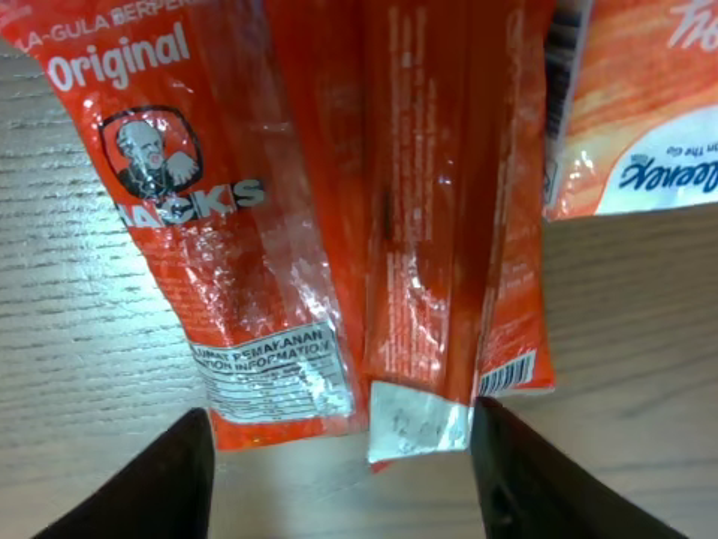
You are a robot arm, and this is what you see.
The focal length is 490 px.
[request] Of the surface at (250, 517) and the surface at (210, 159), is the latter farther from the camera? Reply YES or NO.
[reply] NO.
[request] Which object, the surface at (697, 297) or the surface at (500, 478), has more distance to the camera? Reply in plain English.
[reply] The surface at (697, 297) is further away.
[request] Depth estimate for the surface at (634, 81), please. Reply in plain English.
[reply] The depth is 9.9 cm.
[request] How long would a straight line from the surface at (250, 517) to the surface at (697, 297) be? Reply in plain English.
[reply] 19.5 cm
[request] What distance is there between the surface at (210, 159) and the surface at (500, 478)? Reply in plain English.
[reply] They're about 7.5 cm apart.
